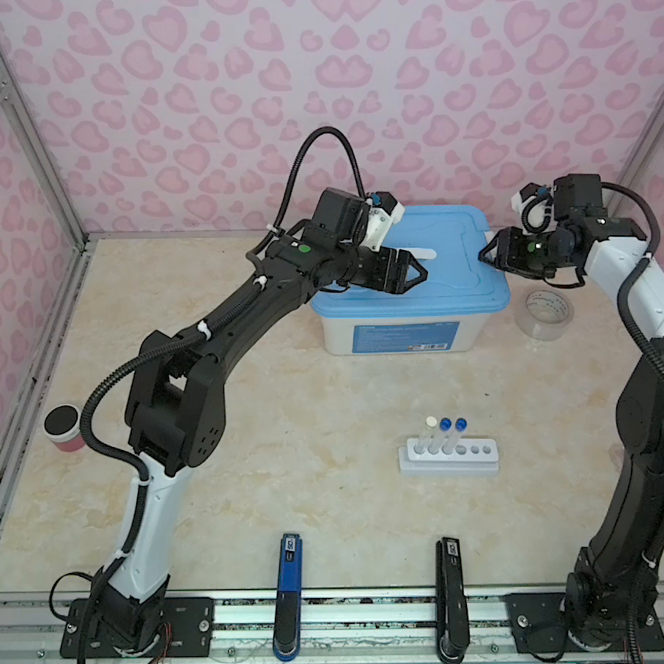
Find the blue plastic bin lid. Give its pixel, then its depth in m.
(448, 240), 0.966 m
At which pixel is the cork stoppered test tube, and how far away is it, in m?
(431, 422), 0.769 m
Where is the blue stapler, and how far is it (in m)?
(287, 619), 0.709 m
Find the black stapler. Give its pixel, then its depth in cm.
(452, 623), 69.8 cm
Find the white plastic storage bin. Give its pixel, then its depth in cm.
(344, 335), 96.9 cm
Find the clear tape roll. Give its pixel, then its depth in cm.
(544, 315), 108.1 cm
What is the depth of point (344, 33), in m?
0.93
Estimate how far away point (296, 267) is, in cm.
67.6
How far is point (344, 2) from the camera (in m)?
0.90
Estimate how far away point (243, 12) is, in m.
0.90
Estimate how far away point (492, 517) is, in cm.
84.6
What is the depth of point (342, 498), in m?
0.86
